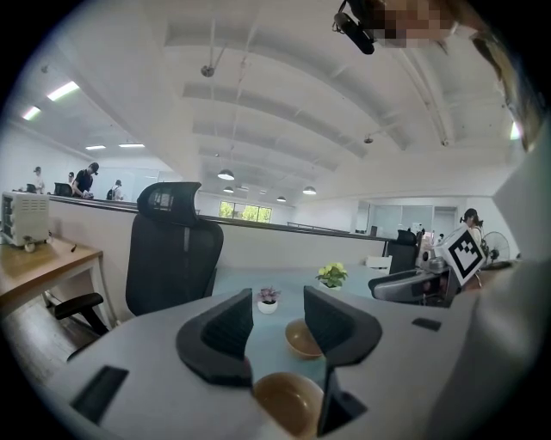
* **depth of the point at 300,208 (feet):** 18
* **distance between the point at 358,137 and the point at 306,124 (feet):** 5
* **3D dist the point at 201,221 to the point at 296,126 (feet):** 13
